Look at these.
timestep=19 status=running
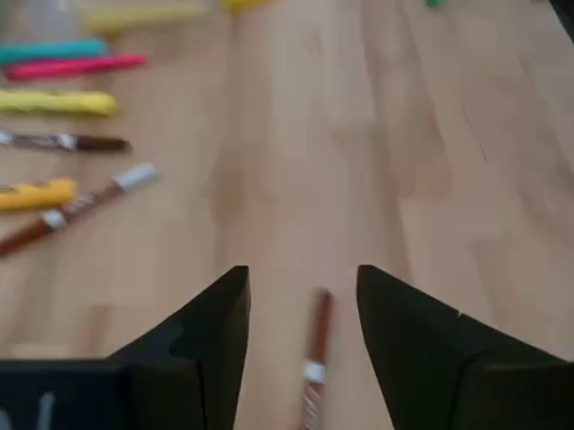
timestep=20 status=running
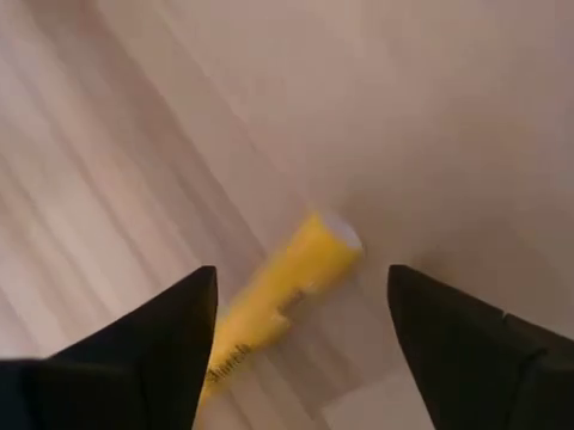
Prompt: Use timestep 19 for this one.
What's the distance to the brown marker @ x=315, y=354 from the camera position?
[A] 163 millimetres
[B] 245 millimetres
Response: [B]

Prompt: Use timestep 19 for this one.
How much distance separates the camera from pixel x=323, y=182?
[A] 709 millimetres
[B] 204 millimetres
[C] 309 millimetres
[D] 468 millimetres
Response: [C]

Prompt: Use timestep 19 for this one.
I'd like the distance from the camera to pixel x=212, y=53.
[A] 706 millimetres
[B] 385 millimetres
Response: [B]

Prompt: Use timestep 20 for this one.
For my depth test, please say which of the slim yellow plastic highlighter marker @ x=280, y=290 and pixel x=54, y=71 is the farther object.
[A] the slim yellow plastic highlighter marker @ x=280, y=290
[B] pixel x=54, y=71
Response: [B]

